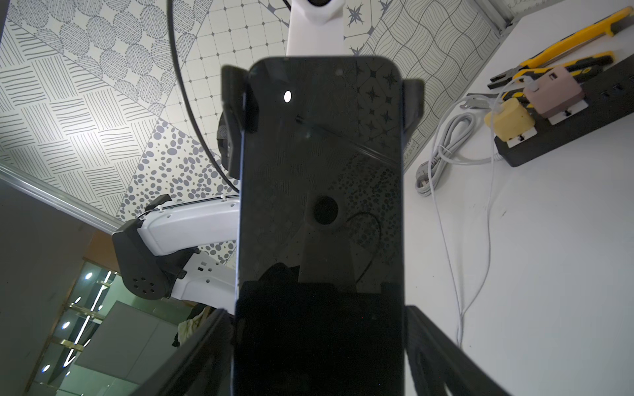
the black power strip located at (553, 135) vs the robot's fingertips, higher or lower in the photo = Higher
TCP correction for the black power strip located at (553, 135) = Right 328 millimeters; up 19 millimeters
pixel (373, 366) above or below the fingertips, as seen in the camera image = Below
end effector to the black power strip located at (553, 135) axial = 246 millimeters
